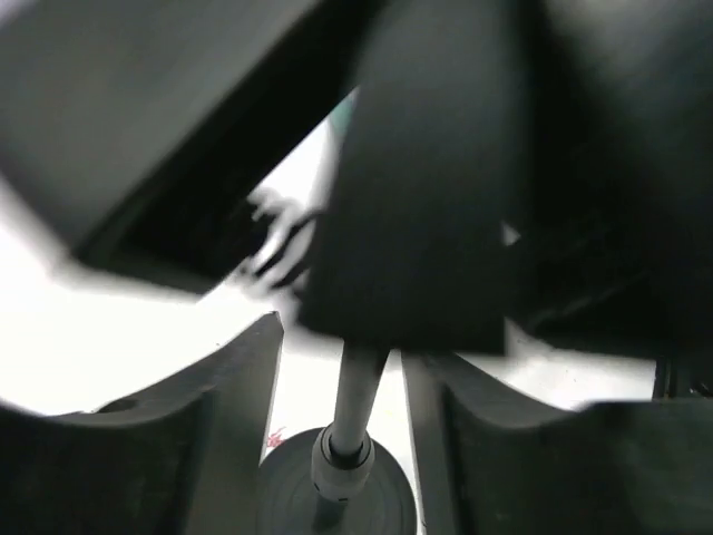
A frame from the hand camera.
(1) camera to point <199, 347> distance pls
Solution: About 34.6 cm from the camera.
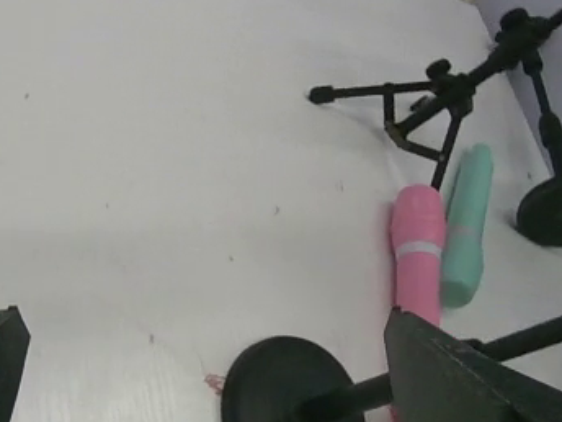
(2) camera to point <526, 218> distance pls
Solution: About 69.6 cm from the camera.
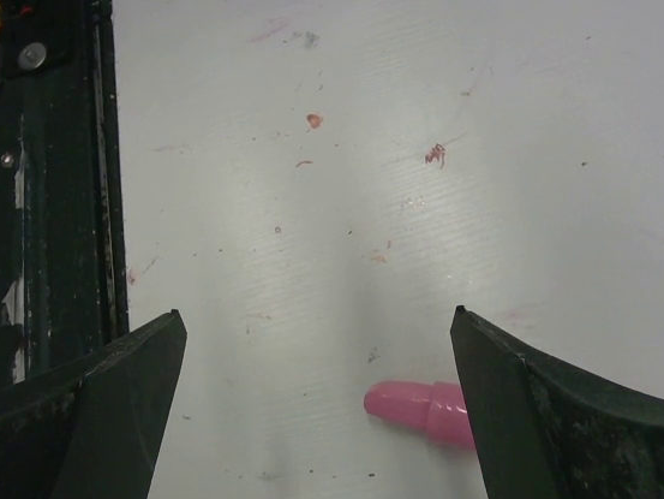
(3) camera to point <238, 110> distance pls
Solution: About 36.3 cm from the camera.
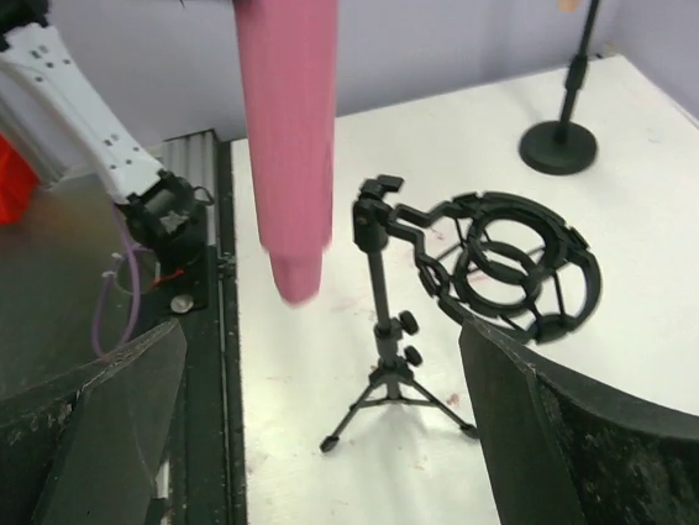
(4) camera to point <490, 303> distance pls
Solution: About 27.0 cm from the camera.
